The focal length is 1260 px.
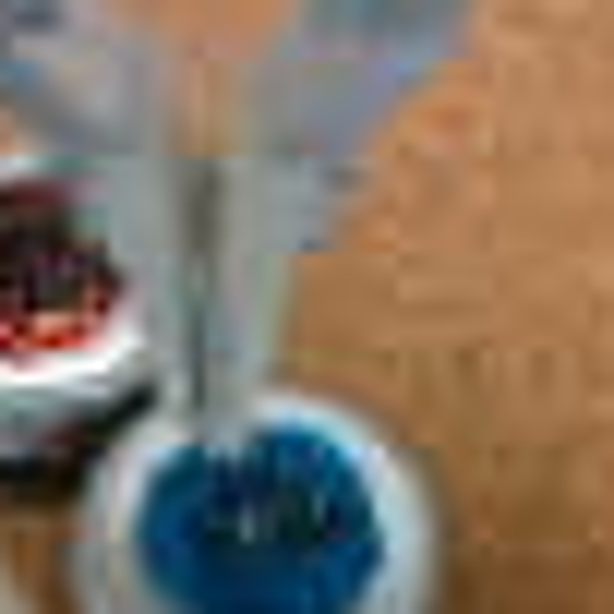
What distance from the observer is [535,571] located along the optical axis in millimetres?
261

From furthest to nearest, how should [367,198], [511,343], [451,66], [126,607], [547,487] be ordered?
1. [451,66]
2. [367,198]
3. [511,343]
4. [547,487]
5. [126,607]

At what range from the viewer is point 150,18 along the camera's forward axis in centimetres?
34.5

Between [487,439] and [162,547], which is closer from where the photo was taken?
[162,547]

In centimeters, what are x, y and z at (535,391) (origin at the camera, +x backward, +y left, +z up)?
(-28.5, -5.1, -1.9)

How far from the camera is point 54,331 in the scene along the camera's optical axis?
244mm

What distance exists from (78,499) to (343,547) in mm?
73

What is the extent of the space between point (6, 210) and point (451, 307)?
0.344 feet

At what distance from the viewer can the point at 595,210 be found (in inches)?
12.35

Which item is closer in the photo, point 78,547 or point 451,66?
point 78,547

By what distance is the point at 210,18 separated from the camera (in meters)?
0.35

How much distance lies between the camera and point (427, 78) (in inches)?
13.22

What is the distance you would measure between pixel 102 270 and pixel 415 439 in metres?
0.08

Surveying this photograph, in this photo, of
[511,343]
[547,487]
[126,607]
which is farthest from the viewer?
[511,343]

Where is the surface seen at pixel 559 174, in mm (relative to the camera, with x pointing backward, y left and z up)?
(-319, -62, 33)

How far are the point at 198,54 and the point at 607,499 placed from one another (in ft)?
0.52

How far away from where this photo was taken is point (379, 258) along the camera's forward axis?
0.997 ft

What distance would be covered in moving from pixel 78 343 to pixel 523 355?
0.10 meters

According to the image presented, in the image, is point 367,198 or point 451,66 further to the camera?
point 451,66

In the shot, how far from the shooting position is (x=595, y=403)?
0.28m

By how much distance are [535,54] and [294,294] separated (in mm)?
99

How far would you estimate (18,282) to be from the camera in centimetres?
24.8

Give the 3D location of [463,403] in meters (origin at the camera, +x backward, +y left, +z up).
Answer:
(-0.283, -0.035, -0.022)
